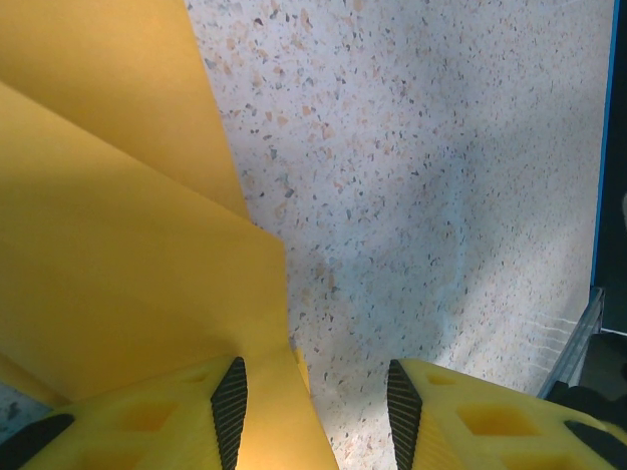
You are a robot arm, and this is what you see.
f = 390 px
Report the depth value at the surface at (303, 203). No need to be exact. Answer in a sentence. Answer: Along the camera's viewing axis, the surface at (303, 203) is 11 cm out.
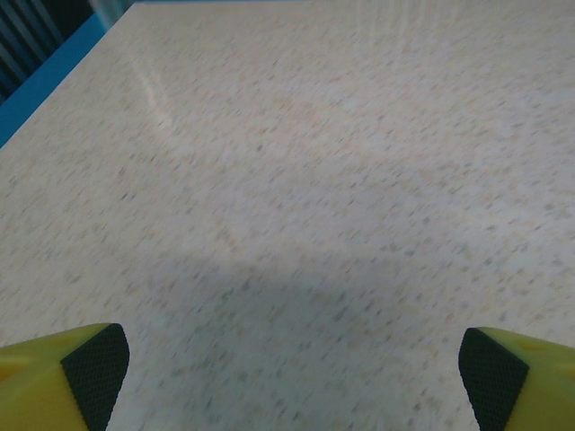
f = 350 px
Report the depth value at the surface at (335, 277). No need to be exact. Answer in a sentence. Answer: Along the camera's viewing axis, the surface at (335, 277) is 19 cm out.
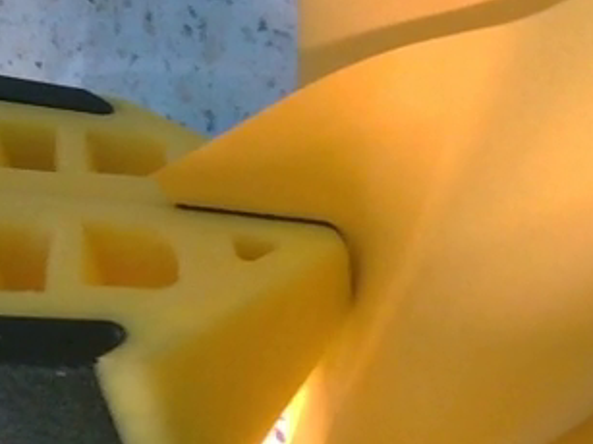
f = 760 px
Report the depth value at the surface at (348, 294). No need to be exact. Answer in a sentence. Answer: Along the camera's viewing axis, the surface at (348, 294) is 10 cm out.
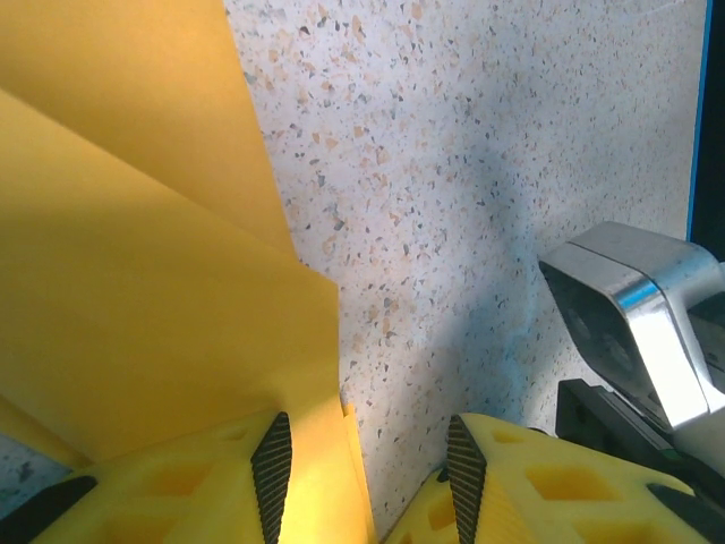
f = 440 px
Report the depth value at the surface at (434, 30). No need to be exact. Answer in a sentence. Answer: Along the camera's viewing axis, the surface at (434, 30) is 12 cm out.
